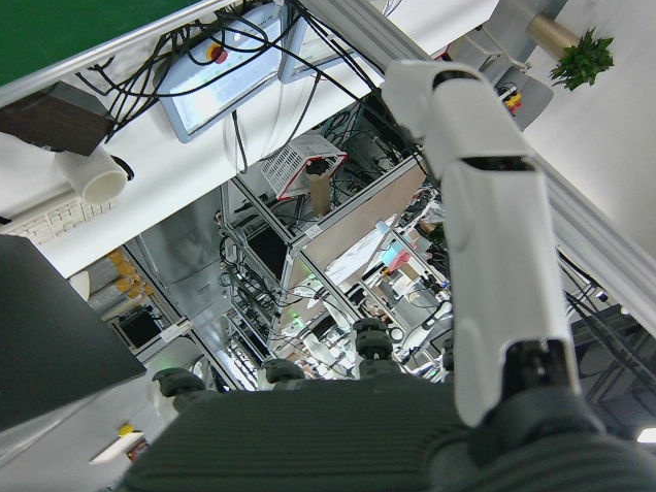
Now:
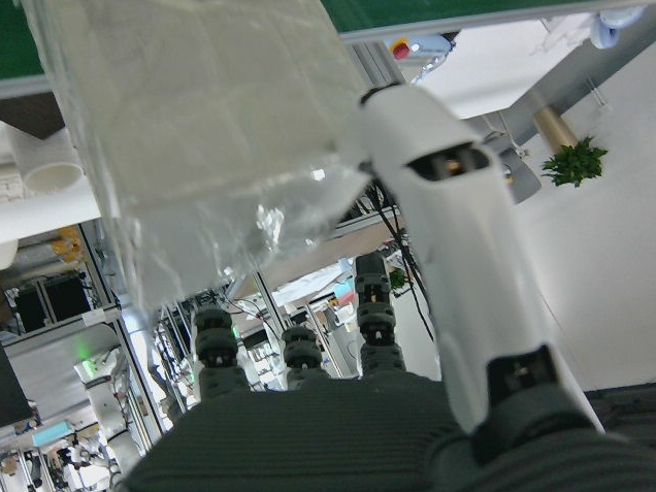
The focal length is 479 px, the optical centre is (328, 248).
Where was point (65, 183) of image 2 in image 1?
[115, 190]
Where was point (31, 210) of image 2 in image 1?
[93, 233]
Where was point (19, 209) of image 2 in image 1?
[83, 234]
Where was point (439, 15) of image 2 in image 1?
out of view
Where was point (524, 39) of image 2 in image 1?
out of view
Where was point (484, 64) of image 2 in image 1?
out of view
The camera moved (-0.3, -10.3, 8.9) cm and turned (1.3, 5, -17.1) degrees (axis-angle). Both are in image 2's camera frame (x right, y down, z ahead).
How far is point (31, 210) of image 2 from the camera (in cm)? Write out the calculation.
In image 1: (93, 233)
Lens distortion: small
With the camera's turn undone = (93, 233) rotated by (-1.3, -5, 17.1) degrees = (54, 165)
Parallax in y = 165 - 210 = -45 px
Pixels from centre = 165 - 248 = -83 px
Depth = (focal length × move down - pixels from centre × move ahead) / parallax = (479 × (-10.3) - (-83) × 8.9) / (-45) = (-4933.7 - (-738.7)) / (-45) = -4195 / (-45) = 93.2 cm
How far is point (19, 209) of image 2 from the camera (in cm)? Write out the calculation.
In image 1: (83, 234)
Lens distortion: small
With the camera's turn undone = (83, 234) rotated by (-1.3, -5, 17.1) degrees = (43, 163)
Parallax in y = 163 - 209 = -46 px
Pixels from centre = 163 - 248 = -85 px
Depth = (focal length × move down - pixels from centre × move ahead) / parallax = (479 × (-10.3) - (-85) × 8.9) / (-46) = (-4933.7 - (-756.5)) / (-46) = -4177.2 / (-46) = 90.8 cm
